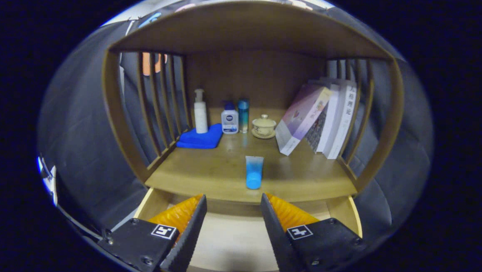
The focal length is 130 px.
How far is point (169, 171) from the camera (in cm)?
31.3
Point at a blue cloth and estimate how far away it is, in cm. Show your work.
Location: (193, 140)
Edges: (176, 143), (222, 134)
Span in pixels = √((222 − 176)² + (143 − 134)²) = 47 px
Physical span ≈ 16.3 cm
Distance from the camera = focal length × physical span / span in pixels = 130 × 16.3 / 47 = 45.1 cm
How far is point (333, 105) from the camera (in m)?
0.280
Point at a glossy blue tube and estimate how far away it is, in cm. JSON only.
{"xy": [254, 161], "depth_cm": 32.3}
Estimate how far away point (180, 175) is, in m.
0.303
